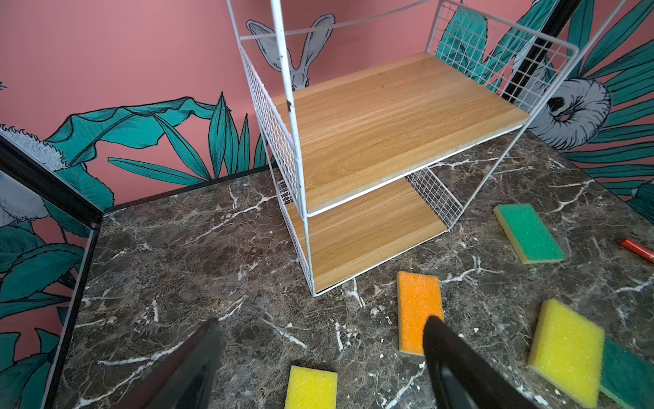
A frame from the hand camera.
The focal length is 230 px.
A person faces the camera. To push the orange sponge at column 419, row 287 toward the yellow sponge at column 312, row 384, which way should they slide it, their right or left?
Answer: Right
If the orange sponge at column 419, row 287's image x-coordinate (increasing rightward) were mistakenly reported using the yellow sponge at column 312, row 384's, would the value be too large or too small?
Answer: Too small
